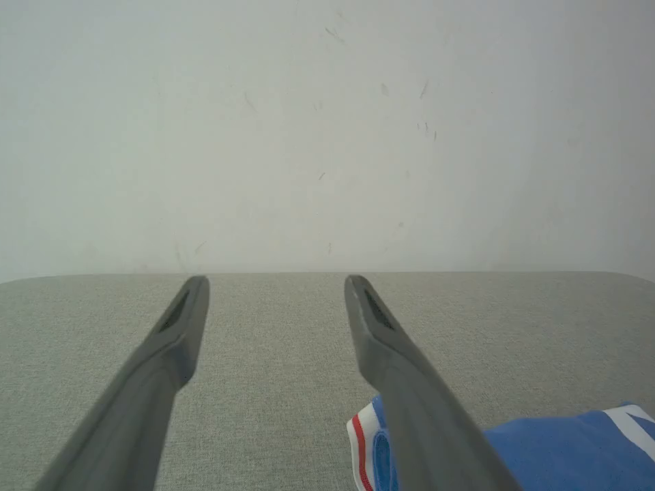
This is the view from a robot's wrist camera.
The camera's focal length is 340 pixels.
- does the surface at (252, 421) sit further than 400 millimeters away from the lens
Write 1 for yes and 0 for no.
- 0
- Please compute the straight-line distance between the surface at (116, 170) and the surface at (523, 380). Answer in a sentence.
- Between the surface at (116, 170) and the surface at (523, 380), the distance is 569 millimeters.
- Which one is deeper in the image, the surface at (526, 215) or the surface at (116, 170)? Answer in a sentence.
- Depth comparison of the surface at (116, 170) and the surface at (526, 215): the farther is the surface at (526, 215).
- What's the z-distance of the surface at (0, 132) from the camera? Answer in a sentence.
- Seen from the camera, the surface at (0, 132) lies at a depth of 420 millimeters.
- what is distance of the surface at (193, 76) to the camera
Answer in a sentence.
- In camera coordinates, the surface at (193, 76) has a depth of 445 millimeters.
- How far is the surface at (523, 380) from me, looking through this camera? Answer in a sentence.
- The distance between the lens and the surface at (523, 380) is 312 millimeters.
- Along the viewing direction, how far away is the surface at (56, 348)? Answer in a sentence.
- From the lens, the surface at (56, 348) is about 288 millimeters away.
